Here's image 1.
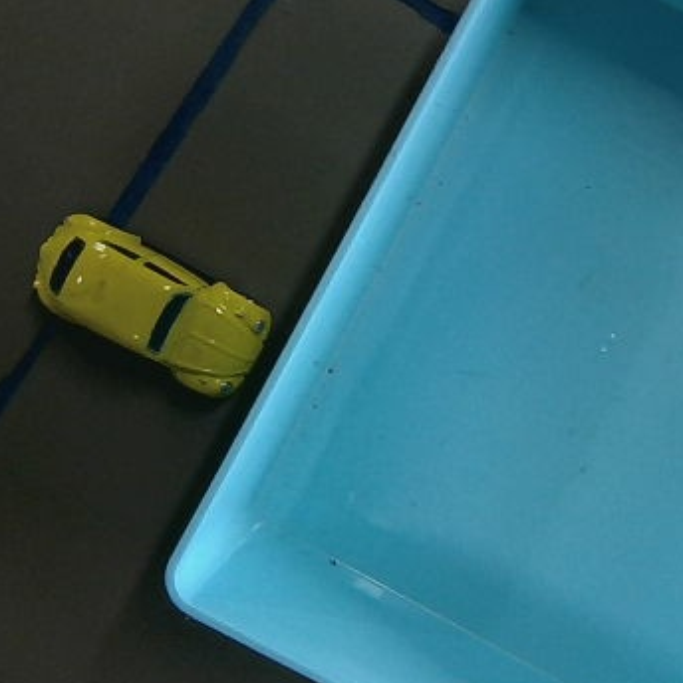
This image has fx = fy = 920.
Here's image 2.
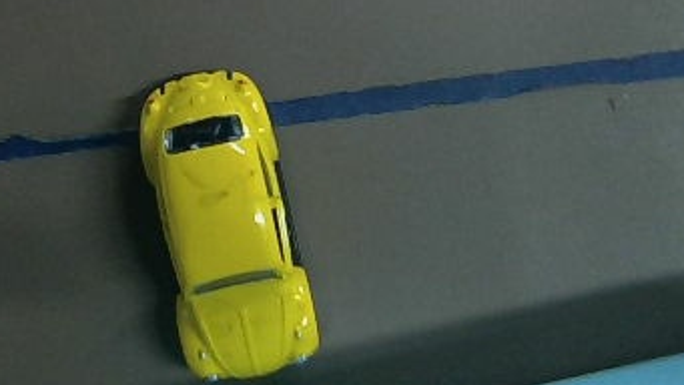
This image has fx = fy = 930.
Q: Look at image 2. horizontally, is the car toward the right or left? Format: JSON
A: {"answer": "left"}
